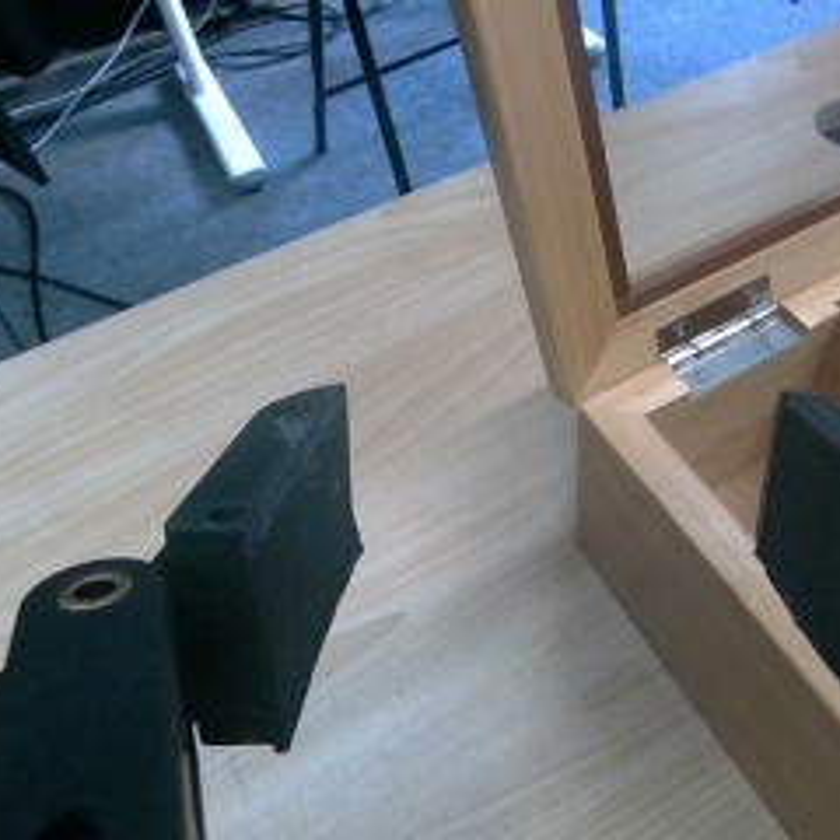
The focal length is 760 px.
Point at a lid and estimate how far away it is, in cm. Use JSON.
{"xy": [782, 166], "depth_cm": 21.7}
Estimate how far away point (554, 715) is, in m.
0.22
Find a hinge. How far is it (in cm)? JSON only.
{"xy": [719, 341], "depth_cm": 20.4}
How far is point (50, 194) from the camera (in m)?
1.45
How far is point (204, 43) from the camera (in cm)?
174.4
